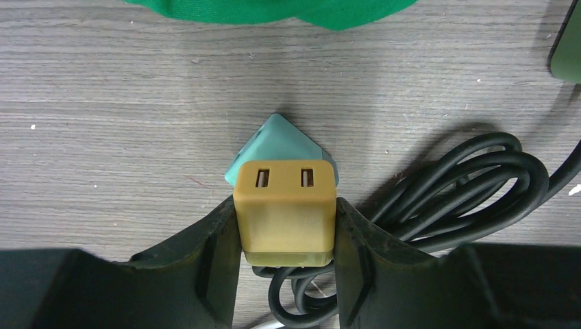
I need the actual distance from the surface at (x=51, y=27) to the surface at (x=342, y=46), not the on-screen one. (Unit: inches) Answer in a sentence.
Answer:
The distance from the surface at (x=51, y=27) to the surface at (x=342, y=46) is 5.5 inches.
what is distance of the surface at (x=564, y=27) to the camera
(Unit: inches) Answer in a sentence.
Answer:
The surface at (x=564, y=27) sits 5.2 inches from the camera.
Find the distance between the surface at (x=432, y=47) and the camera. (Unit: inches) Answer in a sentence.
Answer:
From the look of it, the surface at (x=432, y=47) is 5.5 inches from the camera.
